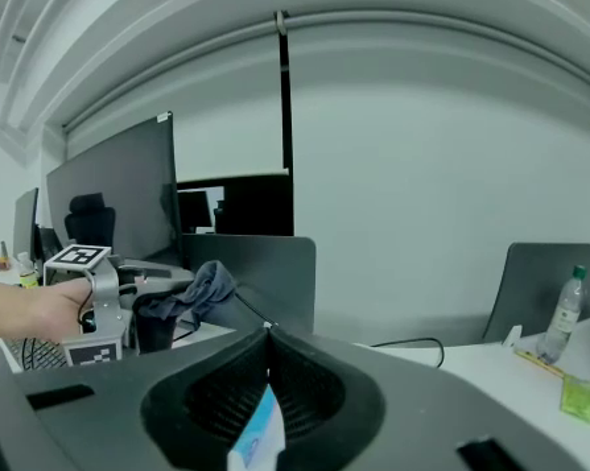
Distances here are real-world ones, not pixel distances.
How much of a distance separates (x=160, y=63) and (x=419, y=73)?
1035 millimetres

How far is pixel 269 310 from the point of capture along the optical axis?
41.5 centimetres

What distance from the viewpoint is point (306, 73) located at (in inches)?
21.69

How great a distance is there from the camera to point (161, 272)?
0.745 ft

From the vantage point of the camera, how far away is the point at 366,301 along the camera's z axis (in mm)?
642

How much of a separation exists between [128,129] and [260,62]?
57.6 cm

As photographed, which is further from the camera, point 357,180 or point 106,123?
point 106,123

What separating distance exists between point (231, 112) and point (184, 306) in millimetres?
668

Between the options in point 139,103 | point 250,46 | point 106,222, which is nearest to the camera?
point 106,222

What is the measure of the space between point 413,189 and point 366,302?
389mm

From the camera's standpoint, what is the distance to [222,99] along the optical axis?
0.619 m

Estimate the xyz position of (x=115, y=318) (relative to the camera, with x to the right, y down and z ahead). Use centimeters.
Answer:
(-17.1, 8.3, 14.2)

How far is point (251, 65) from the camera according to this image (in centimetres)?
57.6

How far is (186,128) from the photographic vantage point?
2.182 ft

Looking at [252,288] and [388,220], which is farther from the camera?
[388,220]

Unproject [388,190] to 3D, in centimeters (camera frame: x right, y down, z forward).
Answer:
(28.3, -13.2, 57.2)

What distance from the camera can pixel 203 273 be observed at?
271mm
